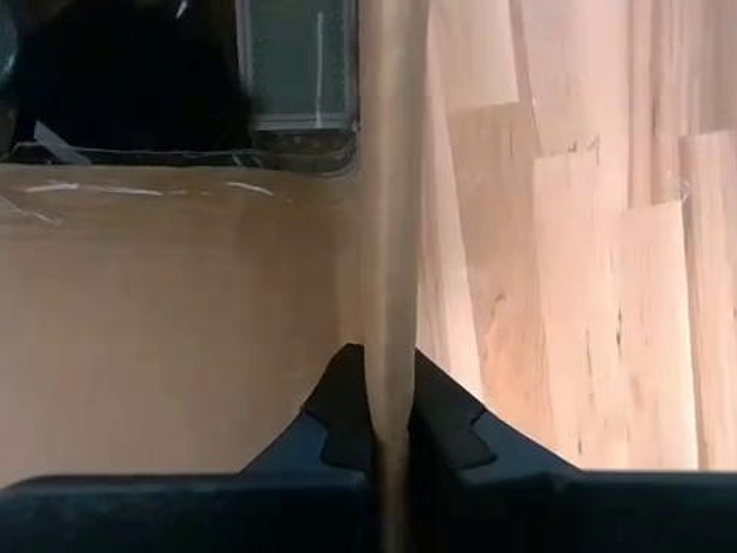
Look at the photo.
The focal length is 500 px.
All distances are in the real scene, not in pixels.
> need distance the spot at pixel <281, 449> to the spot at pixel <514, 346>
29 cm
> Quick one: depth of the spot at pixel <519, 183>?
31 cm
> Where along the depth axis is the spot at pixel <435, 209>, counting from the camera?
31 cm
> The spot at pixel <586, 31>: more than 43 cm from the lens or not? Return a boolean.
False
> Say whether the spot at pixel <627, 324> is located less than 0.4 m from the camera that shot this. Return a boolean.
True
